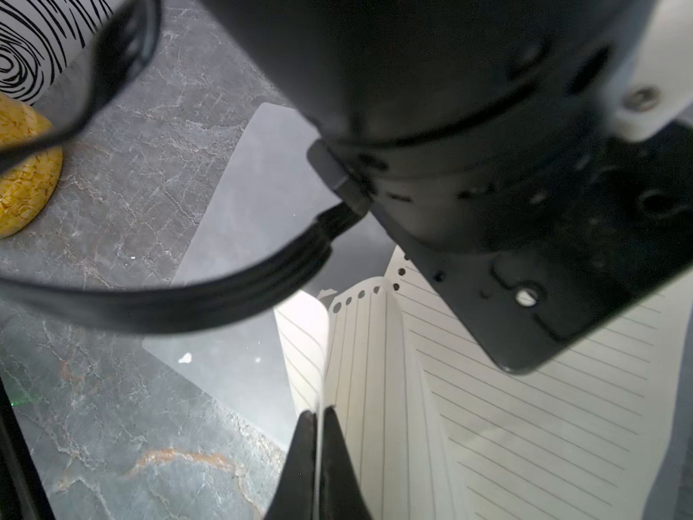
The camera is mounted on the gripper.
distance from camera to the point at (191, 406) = 19 cm.
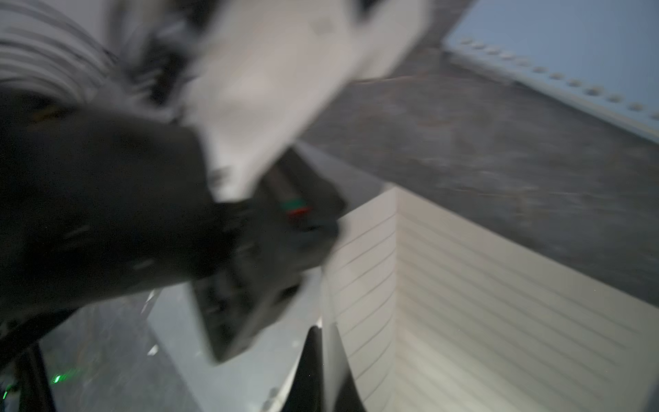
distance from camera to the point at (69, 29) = 36 cm.
